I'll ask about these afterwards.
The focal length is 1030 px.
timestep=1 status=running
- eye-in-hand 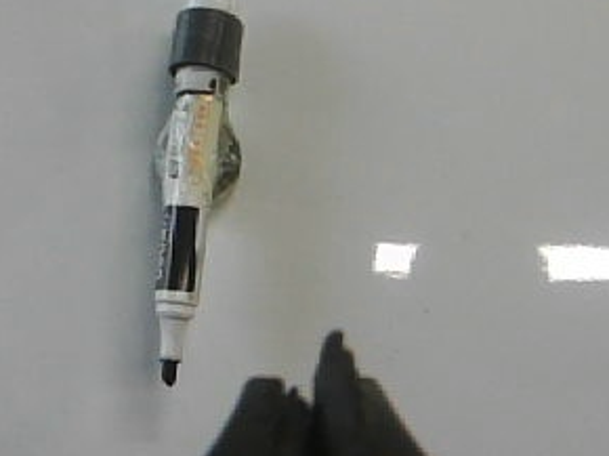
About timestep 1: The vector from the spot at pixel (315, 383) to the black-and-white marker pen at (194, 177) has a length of 20 centimeters.
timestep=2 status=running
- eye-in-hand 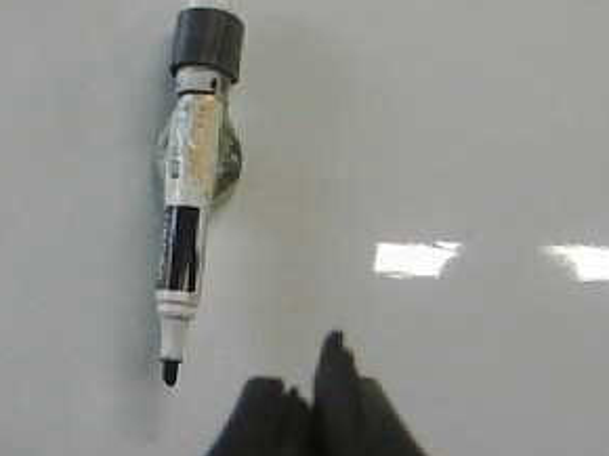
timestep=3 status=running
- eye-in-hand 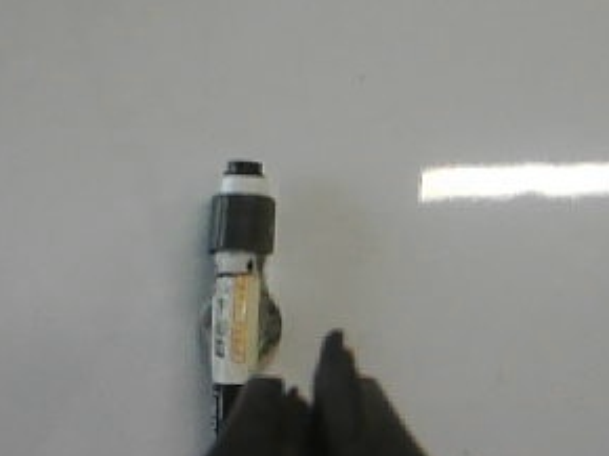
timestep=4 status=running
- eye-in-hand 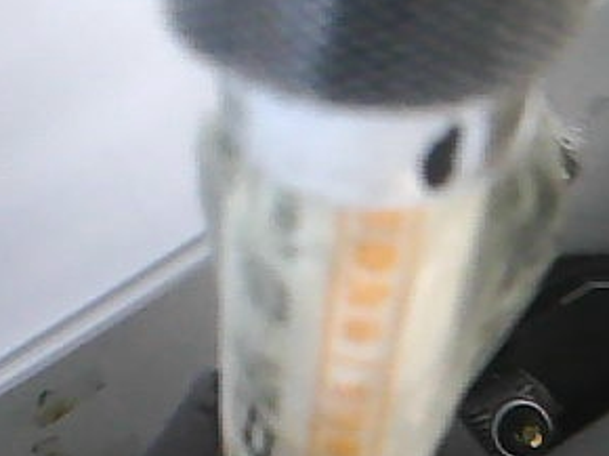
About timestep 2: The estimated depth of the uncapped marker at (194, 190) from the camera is 32 centimeters.
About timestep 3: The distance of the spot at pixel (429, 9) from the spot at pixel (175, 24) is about 10 centimeters.
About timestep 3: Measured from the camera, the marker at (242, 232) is 34 centimeters away.
